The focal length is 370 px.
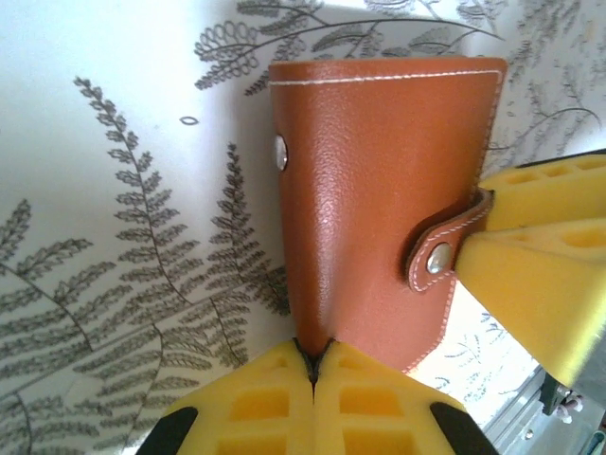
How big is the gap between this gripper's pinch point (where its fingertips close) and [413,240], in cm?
4.2

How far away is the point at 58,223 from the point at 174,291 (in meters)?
0.026

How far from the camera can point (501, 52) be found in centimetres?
12.8

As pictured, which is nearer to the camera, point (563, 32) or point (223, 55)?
point (223, 55)

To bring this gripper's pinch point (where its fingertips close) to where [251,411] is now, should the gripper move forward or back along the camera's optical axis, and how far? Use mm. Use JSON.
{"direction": "back", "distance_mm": 22}

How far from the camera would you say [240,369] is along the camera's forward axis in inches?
2.99

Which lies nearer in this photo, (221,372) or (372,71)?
(372,71)

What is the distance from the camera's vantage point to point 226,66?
71 millimetres

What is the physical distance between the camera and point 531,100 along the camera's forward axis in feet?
0.499

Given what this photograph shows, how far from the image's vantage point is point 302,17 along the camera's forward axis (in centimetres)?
7.8

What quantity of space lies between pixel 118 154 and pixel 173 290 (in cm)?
3.0

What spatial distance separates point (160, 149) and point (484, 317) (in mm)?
183

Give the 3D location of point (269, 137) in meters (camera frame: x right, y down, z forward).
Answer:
(-0.008, -0.020, 0.082)

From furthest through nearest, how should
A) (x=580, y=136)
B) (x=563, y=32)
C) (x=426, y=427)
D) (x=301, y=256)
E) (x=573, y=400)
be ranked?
1. (x=573, y=400)
2. (x=580, y=136)
3. (x=563, y=32)
4. (x=301, y=256)
5. (x=426, y=427)

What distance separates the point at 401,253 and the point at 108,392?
0.250 ft

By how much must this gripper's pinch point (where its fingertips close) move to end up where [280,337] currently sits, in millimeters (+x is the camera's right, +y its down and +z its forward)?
(-9, -4, 9)

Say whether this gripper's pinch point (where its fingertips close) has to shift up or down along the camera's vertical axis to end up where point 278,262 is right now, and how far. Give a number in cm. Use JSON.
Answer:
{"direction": "up", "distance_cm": 2.6}

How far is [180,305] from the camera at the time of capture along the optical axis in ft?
0.265

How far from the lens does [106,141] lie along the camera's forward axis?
0.205 ft

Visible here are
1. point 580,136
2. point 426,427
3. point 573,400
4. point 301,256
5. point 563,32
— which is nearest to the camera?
point 426,427

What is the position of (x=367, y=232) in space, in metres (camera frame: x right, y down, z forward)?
(0.014, 0.001, 0.087)

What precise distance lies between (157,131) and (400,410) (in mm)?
66

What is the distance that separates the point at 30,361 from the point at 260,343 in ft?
0.166

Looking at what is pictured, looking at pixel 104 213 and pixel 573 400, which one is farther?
pixel 573 400

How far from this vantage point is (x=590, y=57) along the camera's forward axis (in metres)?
0.175

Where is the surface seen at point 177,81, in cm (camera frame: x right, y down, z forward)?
(-2.3, -2.7, 6.7)

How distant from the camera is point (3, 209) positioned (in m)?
0.057
